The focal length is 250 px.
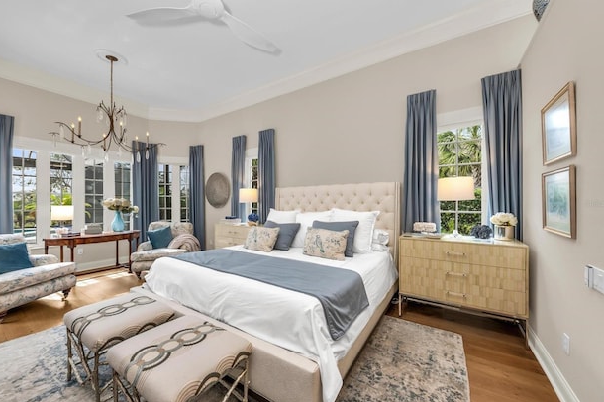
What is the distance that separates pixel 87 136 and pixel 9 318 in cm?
318

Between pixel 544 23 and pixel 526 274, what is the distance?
6.71 ft

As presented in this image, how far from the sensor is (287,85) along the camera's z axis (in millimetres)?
4320

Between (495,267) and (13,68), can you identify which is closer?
(495,267)

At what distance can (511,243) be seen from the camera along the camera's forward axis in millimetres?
2321

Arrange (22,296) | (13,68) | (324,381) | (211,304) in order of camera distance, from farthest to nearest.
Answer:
(13,68) > (22,296) > (211,304) > (324,381)

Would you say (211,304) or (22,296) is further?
(22,296)

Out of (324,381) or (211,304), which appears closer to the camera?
(324,381)

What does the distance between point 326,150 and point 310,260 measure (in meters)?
1.98

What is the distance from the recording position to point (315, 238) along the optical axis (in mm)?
2783

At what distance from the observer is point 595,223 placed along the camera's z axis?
4.31 ft

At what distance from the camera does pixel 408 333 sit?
8.00 ft

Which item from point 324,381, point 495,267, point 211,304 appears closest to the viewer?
point 324,381

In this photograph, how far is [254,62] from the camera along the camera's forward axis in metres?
3.80

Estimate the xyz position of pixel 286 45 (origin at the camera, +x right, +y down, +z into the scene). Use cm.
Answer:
(-20, -206, 336)

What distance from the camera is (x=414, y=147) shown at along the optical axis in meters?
3.12

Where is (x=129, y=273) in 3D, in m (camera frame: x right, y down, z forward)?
(-3.10, 1.31, 4.54)

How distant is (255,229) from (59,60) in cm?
381

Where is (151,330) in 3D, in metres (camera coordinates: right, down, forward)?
(-0.92, 0.79, 1.54)

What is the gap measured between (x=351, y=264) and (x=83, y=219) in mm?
5134

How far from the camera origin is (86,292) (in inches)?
141

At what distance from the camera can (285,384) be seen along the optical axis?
1430 millimetres

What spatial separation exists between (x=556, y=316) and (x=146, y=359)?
2621 millimetres
